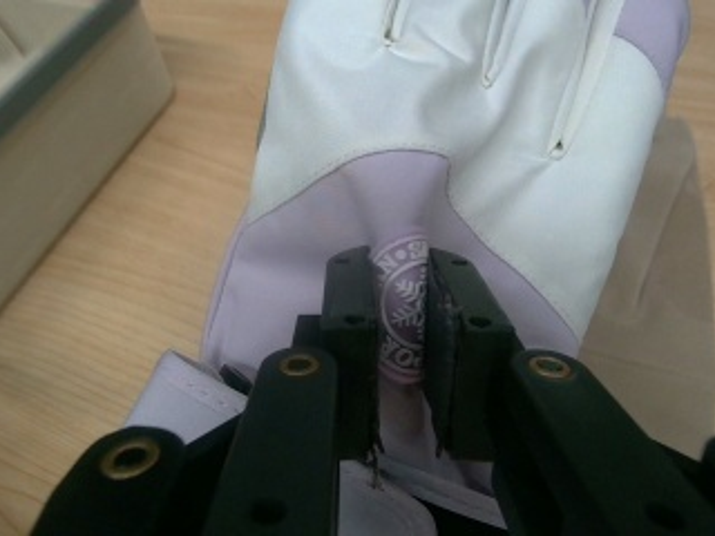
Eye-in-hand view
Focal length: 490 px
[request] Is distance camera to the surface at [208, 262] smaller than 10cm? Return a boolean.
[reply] False
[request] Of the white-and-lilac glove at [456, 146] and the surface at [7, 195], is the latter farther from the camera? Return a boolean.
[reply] True
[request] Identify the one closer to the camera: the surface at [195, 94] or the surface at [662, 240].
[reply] surface at [662, 240]
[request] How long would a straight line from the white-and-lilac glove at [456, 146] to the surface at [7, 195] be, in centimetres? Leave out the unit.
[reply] 25.1
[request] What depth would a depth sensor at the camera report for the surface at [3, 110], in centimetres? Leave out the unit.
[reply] 23.6
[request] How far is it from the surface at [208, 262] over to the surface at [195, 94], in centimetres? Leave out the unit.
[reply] 15.2
